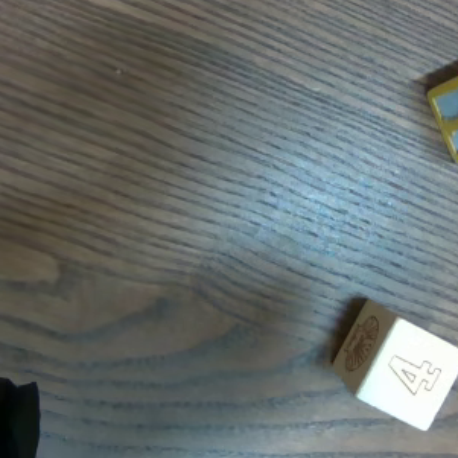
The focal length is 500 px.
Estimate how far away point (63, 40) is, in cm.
16.9
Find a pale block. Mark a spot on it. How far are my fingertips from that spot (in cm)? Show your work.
Where the fingertips would meet: at (259, 409), depth ≈ 9.5 cm
Pale block: at (399, 364), depth ≈ 16.2 cm
Forward = object depth - fingertip depth = 16.2 - 9.5 = 6.7 cm
Right of the fingertips ≈ 4.5 cm
Down from the fingertips ≈ 0.9 cm
Total distance = sqrt(forward^2 + right^2 + down^2) = sqrt(6.7^2 + 4.5^2 + 0.9^2) = 8.1 cm
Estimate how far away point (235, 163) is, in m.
0.180
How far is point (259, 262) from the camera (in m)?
0.184
